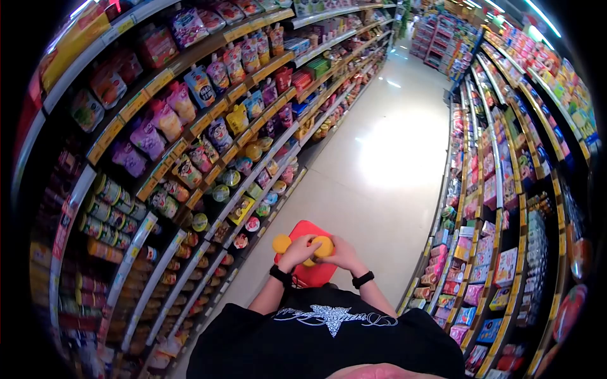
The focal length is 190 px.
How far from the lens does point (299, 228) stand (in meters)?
0.987

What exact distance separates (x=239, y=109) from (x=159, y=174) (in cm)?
40.5

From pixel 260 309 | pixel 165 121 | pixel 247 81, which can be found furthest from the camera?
pixel 247 81

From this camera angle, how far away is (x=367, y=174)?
7.730 feet

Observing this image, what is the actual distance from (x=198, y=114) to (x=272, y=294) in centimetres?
59.4

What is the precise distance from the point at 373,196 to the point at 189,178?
178.2 centimetres

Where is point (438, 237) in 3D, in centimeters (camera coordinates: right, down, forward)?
(104.3, 37.7, 126.6)

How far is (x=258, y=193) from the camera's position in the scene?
118.4cm

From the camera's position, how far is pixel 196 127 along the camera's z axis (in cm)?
52.5

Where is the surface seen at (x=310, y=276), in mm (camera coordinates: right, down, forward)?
(15, 452, 943)

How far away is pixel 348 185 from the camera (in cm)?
221.5

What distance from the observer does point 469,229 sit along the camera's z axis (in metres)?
1.028

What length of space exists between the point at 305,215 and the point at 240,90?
5.510 feet

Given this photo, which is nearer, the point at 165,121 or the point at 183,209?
the point at 165,121

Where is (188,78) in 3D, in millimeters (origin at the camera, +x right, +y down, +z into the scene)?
(-372, -347, 441)

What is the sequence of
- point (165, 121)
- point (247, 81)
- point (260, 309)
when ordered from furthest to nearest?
point (247, 81)
point (165, 121)
point (260, 309)

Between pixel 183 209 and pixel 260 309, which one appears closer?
pixel 260 309

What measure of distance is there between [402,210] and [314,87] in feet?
4.458

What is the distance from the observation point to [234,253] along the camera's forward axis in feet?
4.076

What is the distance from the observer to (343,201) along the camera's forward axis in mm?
2116

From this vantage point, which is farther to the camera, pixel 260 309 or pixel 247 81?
pixel 247 81

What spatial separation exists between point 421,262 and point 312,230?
1.012 meters

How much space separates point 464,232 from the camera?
3.417 feet
